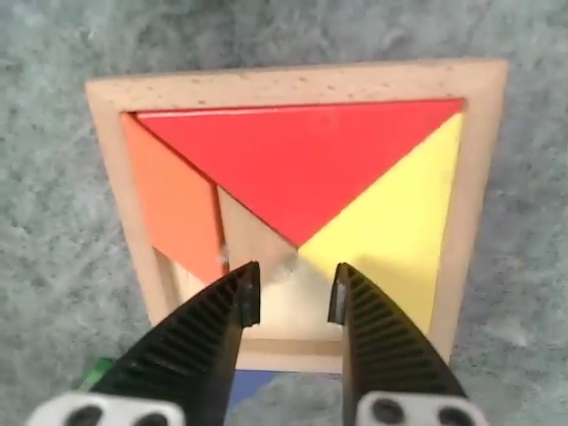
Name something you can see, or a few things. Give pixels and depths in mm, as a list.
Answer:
- yellow triangle (399,223): 138 mm
- large red triangle (293,169): 129 mm
- square wooden tray (293,84): 118 mm

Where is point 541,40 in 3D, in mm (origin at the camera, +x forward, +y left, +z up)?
(118, -77, 49)

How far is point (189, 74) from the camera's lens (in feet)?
0.39

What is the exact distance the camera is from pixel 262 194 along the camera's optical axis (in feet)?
0.44

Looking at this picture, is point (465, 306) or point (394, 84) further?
point (465, 306)

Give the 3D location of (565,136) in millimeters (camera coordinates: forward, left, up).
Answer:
(132, -93, 23)

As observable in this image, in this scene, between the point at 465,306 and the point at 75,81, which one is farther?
the point at 465,306

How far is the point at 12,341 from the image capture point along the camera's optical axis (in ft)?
0.62

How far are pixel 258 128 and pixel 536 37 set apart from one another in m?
0.09

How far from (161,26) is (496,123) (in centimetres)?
10.3

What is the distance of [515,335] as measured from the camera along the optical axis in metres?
0.17

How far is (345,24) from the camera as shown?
11.8 cm

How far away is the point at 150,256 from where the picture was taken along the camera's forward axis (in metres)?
0.15

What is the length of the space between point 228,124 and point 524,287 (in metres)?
0.13

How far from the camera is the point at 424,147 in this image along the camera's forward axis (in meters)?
0.12

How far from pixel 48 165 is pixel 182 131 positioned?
0.187 ft

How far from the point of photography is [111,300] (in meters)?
0.17
